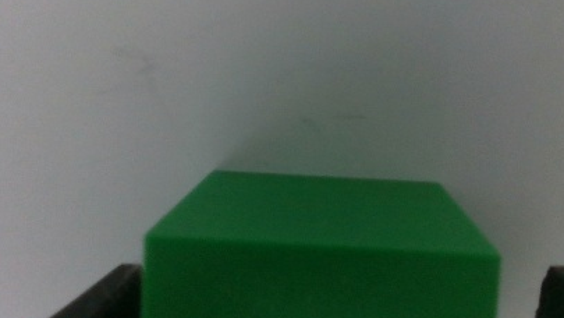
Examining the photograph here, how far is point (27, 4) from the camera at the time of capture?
0.135 m

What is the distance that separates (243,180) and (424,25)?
49 millimetres

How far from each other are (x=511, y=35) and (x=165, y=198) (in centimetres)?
8.1

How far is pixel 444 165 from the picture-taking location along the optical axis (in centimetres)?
13.2

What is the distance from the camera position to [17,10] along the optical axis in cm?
13.5

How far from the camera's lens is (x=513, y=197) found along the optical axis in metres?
0.132

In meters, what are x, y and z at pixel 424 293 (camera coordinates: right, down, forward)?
(0.020, 0.019, 0.088)

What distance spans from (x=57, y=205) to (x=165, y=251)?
0.060 metres

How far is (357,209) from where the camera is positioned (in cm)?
10.8

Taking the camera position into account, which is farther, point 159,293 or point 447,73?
point 447,73

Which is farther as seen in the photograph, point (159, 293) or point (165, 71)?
point (165, 71)

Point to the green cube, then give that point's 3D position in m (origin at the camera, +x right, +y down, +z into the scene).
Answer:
(323, 283), at (0.006, 0.017, 0.088)

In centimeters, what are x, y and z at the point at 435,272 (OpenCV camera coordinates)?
(2.1, 1.6, 8.8)

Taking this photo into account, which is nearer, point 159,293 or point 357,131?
point 159,293

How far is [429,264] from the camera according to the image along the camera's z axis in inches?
3.45

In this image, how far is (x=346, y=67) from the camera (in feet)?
0.432

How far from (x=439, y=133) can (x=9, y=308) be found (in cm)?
10.2

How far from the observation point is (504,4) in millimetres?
128
